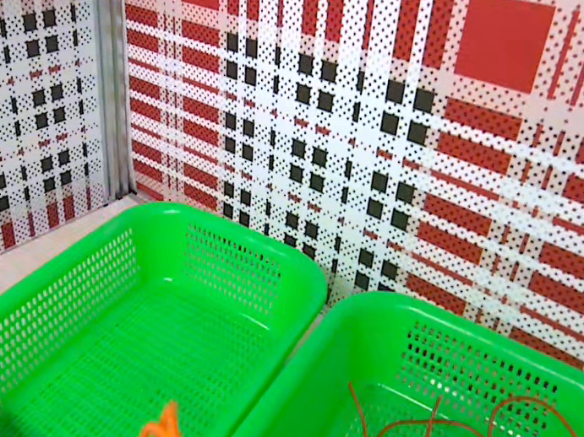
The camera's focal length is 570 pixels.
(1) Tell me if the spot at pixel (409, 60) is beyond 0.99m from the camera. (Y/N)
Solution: N.
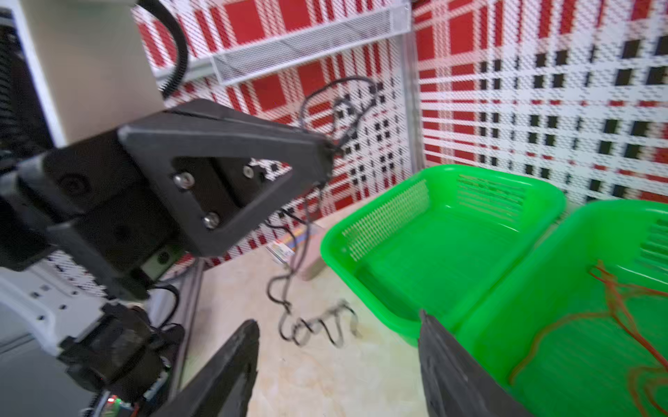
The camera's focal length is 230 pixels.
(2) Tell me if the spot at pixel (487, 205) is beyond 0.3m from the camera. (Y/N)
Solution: Y.
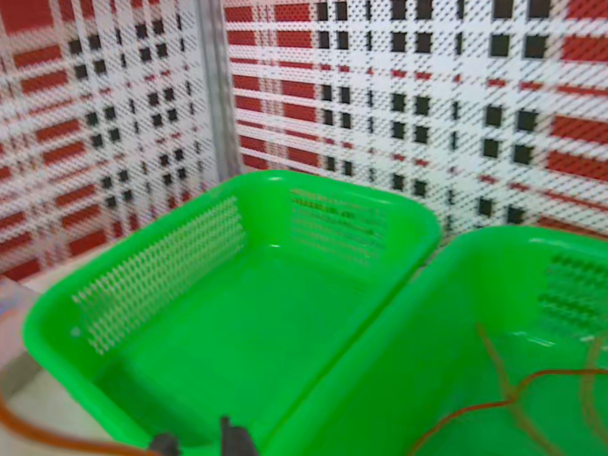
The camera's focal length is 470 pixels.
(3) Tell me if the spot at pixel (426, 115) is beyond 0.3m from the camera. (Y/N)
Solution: Y.
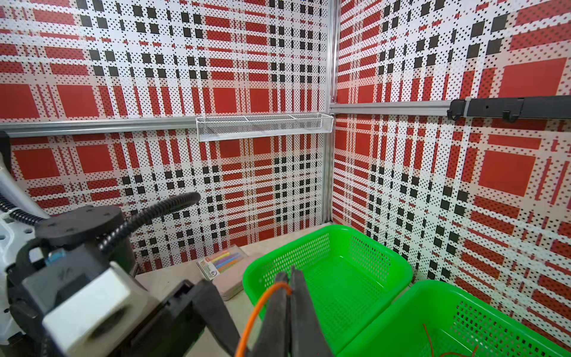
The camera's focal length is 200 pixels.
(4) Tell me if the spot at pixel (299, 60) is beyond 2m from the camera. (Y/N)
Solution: N.
